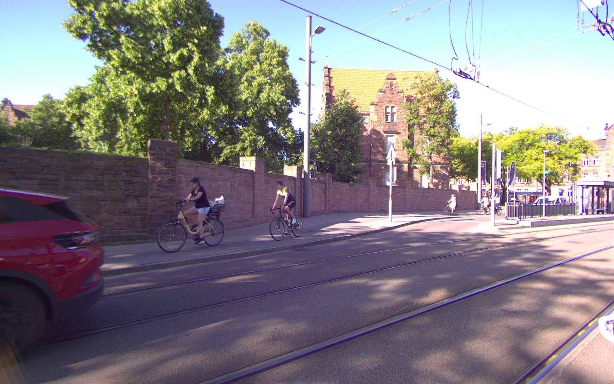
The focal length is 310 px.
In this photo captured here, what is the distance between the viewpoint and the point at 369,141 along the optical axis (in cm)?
4350

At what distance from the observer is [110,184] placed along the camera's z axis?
8.28 metres

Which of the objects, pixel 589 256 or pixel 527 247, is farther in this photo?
pixel 527 247

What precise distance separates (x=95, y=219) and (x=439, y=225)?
15.1 m

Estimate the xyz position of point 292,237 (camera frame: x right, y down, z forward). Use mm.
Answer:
(-531, 1307, 9926)

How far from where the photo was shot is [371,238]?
10.8 metres

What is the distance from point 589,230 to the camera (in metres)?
14.2

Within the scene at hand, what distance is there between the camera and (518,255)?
26.6ft

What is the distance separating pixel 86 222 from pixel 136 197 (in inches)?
231

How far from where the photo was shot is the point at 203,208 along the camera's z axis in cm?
846

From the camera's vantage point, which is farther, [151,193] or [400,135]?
[400,135]

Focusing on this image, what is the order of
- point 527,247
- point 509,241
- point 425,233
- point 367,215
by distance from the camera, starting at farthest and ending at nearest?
1. point 367,215
2. point 425,233
3. point 509,241
4. point 527,247

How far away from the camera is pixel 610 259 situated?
25.5ft

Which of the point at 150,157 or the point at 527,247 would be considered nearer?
the point at 150,157

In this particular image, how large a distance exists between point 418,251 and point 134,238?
717 centimetres

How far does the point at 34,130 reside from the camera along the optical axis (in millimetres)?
58591

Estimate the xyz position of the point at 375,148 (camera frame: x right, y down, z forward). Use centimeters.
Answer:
(917, -610, 4335)

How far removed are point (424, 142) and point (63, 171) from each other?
37891mm

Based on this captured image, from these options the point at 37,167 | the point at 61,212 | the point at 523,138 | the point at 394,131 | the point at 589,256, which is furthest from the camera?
the point at 523,138

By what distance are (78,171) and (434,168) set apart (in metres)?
38.5

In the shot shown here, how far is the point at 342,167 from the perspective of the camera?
24.9 metres

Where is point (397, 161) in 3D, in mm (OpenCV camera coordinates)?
(12281, -4340, 43555)

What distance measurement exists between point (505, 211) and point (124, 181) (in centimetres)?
1949
